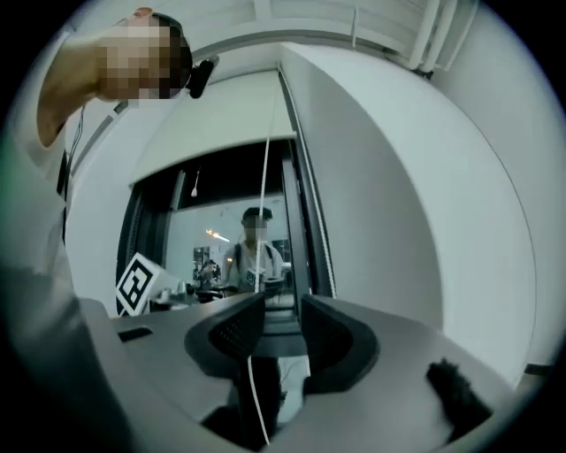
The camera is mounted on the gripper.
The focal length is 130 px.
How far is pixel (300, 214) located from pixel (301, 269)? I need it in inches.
5.5 inches
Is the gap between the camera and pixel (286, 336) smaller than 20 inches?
Yes
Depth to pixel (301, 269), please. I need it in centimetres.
31.0 centimetres
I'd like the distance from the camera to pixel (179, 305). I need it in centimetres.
11.2 centimetres
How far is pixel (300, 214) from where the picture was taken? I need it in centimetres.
34.9 centimetres
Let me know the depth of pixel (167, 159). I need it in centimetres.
38.2 centimetres
